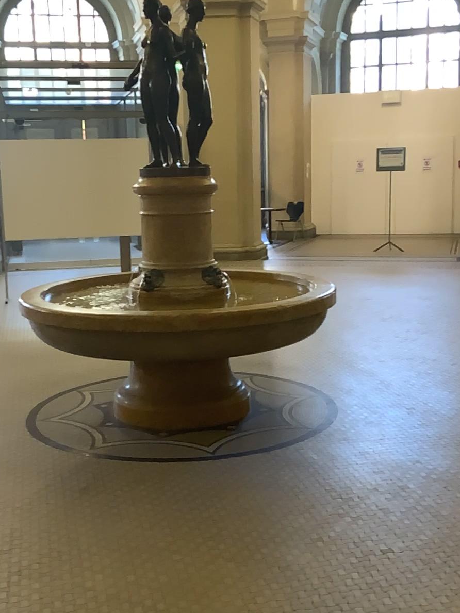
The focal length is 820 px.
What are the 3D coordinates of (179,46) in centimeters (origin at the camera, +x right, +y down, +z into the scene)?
(-30, -154, 484)

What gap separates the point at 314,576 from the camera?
311 centimetres

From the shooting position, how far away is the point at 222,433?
4762 millimetres

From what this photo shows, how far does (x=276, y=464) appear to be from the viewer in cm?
427

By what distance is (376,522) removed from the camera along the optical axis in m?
3.57

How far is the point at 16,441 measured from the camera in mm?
4648

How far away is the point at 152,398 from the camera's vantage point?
4901 millimetres

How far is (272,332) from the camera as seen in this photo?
4.52 m

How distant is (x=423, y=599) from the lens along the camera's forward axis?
2.94m

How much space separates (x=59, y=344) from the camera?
4.52 m

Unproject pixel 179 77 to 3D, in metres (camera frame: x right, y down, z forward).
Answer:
(-0.30, -1.36, 4.84)

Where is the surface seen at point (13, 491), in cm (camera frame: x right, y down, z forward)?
(-104, 89, 393)

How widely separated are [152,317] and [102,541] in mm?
1324
